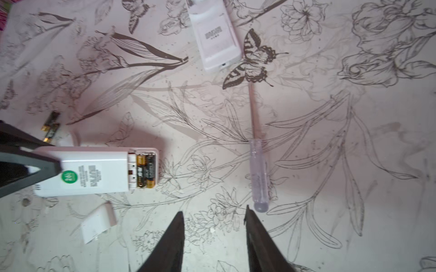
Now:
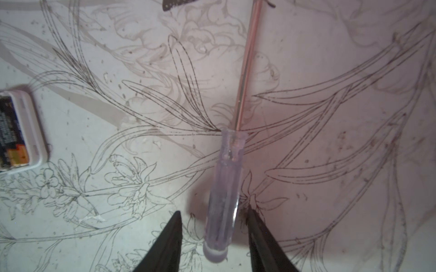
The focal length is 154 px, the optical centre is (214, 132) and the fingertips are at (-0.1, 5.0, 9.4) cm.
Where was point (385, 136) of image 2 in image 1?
[336, 142]
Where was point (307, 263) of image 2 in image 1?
[304, 219]
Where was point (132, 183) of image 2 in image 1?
[201, 170]
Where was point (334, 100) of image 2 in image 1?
[306, 125]
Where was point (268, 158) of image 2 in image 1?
[275, 155]
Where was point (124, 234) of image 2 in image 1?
[194, 201]
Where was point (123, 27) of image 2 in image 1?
[204, 96]
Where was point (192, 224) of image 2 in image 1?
[234, 194]
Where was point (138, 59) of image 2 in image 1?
[210, 109]
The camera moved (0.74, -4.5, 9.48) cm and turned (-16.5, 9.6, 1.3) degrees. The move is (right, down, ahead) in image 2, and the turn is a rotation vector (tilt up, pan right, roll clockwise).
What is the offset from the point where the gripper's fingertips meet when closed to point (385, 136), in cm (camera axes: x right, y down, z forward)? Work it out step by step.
Match in image 1: (336, 142)
Lens distortion: small
With the camera's turn undone = (336, 142) rotated by (16.5, -9.6, -1.3) degrees = (301, 96)
Shift in x = 301 - 385 = -84 px
Pixels from centre = 301 - 214 = 87 px
Depth = (focal length * move right - pixels from centre * move ahead) / shift = (154 * 0.74 - 87 * 9.48) / (-84) = (113.96 - 824.76) / (-84) = -710.8 / (-84) = 8.5 cm
Right of the camera = (x - centre x) * depth / focal length = (385 - 214) * 8.5 / 154 = 9.4 cm
Down from the camera = (y - centre y) * depth / focal length = (136 - 132) * 8.5 / 154 = 0.2 cm
Offset = (right, down, depth) - fingertips = (9.4, 0.2, 8.5) - (-0.1, 5.0, 9.4) = (9.5, -4.8, -0.9) cm
Between the fingers? no
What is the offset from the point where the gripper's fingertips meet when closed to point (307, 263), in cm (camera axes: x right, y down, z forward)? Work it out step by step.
Match in image 1: (304, 219)
Lens distortion: small
With the camera's turn undone = (304, 219) rotated by (16.5, -9.6, -1.3) degrees = (266, 162)
Shift in y = 162 - 263 = -101 px
Pixels from centre = 162 - 132 = 30 px
Depth = (focal length * move down - pixels from centre * move ahead) / shift = (154 * (-4.5) - 30 * 9.48) / (-101) = (-693 - 284.4) / (-101) = -977.4 / (-101) = 9.7 cm
Right of the camera ~ 5.9 cm
Down from the camera ~ 7.7 cm
Offset = (right, down, depth) - fingertips = (5.9, 7.7, 9.7) - (-0.1, 5.0, 9.4) = (6.0, 2.7, 0.3) cm
Between the fingers? no
